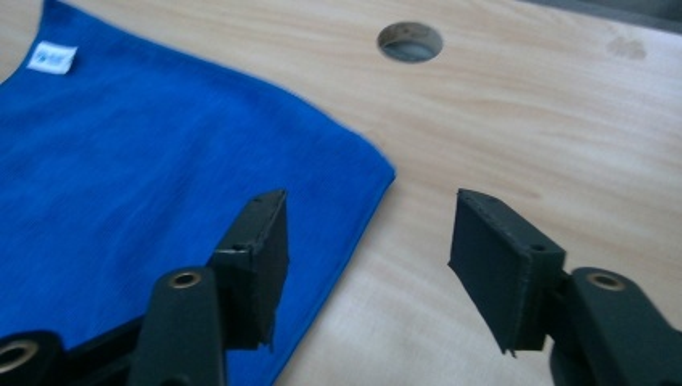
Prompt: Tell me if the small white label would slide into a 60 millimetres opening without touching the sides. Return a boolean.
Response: True

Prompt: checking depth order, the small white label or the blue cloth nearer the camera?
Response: The blue cloth

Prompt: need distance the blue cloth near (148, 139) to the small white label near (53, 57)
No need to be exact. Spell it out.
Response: One hundred nineteen millimetres

